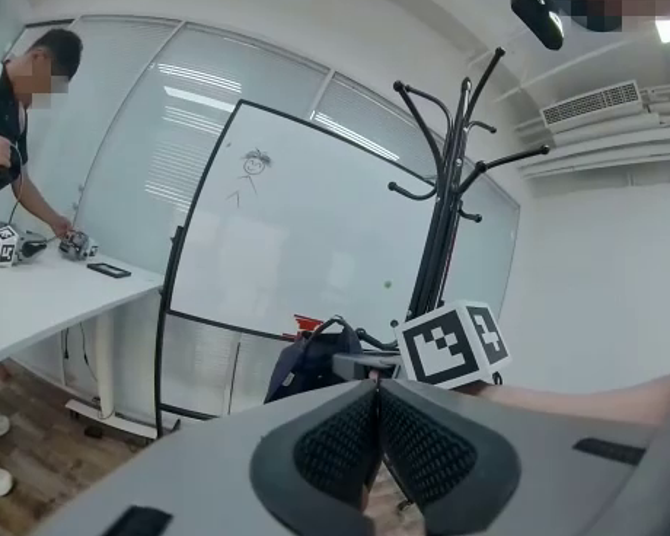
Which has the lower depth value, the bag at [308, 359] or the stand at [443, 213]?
bag
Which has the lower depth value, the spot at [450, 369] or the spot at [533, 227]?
spot at [450, 369]
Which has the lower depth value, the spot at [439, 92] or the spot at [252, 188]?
spot at [252, 188]
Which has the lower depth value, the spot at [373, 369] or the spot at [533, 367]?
spot at [373, 369]
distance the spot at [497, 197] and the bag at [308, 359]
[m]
2.213
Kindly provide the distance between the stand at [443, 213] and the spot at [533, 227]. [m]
2.258
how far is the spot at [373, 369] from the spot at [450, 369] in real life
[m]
0.090
